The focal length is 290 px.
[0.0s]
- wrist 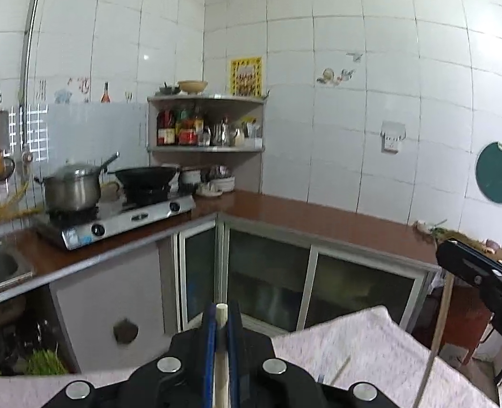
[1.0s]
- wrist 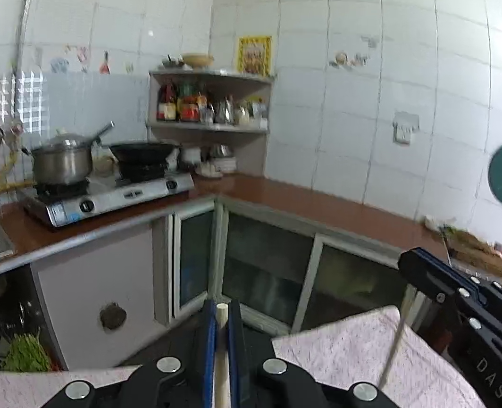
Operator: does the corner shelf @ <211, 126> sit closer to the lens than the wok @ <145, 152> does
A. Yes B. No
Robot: B
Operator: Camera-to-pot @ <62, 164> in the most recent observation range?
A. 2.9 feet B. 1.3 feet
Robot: A
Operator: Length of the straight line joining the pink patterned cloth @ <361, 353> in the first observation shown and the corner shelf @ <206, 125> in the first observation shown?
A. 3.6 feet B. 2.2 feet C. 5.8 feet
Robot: C
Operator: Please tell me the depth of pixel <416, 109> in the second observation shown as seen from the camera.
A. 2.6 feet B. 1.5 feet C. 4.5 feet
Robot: C
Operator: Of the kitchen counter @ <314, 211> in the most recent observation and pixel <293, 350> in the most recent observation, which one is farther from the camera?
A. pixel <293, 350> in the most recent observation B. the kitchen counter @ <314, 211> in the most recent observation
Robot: B
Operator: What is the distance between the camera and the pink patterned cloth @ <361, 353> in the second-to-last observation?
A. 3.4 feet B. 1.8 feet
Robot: B
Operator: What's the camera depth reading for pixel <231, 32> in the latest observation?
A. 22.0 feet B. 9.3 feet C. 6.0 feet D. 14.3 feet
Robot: C
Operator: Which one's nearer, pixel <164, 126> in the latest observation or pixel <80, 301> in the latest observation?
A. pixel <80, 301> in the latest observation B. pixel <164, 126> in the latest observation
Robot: A
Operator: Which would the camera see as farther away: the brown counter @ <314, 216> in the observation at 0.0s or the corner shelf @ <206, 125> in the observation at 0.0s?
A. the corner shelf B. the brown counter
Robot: A
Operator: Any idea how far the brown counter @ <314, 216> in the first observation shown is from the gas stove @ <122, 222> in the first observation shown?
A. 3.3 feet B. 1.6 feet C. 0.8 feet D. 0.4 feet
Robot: A
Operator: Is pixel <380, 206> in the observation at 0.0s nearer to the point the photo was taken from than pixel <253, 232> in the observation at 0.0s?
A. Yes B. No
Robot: B
